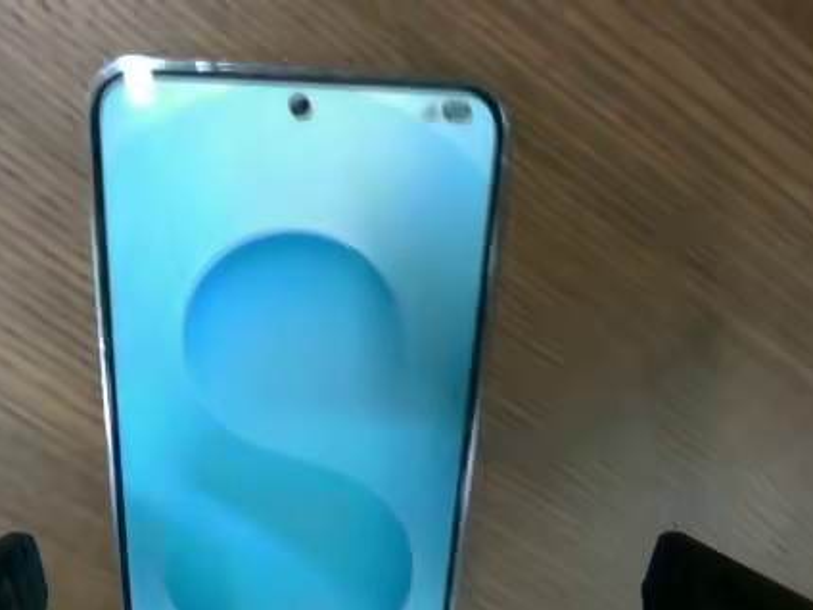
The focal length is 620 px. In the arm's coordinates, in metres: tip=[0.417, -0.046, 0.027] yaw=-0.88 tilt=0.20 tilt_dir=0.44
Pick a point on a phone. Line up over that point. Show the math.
Phone: at (294, 365)
Where the gripper would land: (337, 482)
Gap right in the image ≈ -0.009 m
Gap up in the image ≈ 0.024 m
Image right, in the arm's axes = (cos(yaw), sin(yaw)) = (cos(-0.88), sin(-0.88)) = (0.637, -0.771)
Image up, in the arm's axes = (-sin(yaw), cos(yaw)) = (0.771, 0.637)
Move = gap right * image right + gap up * image up = -0.009 * (0.637, -0.771) + 0.024 * (0.771, 0.637) = (0.013, 0.022) m
Goal = tip + move = (0.417, -0.046) + (0.013, 0.022) = (0.430, -0.024) m
Length of the move = sqrt(0.013^2 + 0.022^2) = 0.026 m
Lined up before the move (within 0.02 m)? 0.026 >= 0.02, so no
